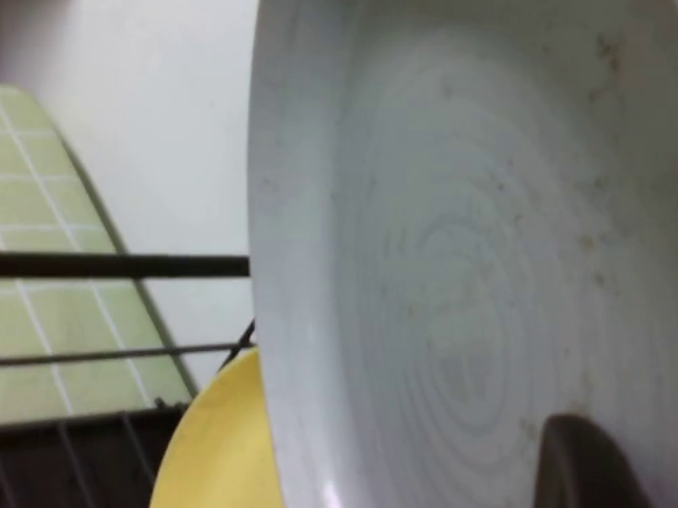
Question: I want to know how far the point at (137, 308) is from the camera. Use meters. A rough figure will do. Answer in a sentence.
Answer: Relative to the camera, the point at (137, 308) sits at a depth of 0.45 m.

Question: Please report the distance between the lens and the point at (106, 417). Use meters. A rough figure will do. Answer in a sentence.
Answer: In camera coordinates, the point at (106, 417) has a depth of 0.36 m.

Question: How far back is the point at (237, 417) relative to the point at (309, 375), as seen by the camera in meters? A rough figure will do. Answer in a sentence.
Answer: The camera's distance to the point at (237, 417) is greater than its distance to the point at (309, 375) by 0.07 m.

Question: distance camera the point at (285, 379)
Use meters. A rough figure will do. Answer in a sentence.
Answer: From the viewpoint of this photo, the point at (285, 379) is 0.21 m away.

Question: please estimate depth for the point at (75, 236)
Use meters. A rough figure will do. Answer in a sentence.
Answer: Relative to the camera, the point at (75, 236) sits at a depth of 0.46 m.

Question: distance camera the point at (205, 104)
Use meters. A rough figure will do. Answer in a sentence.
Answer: The point at (205, 104) lies at roughly 0.47 m from the camera.

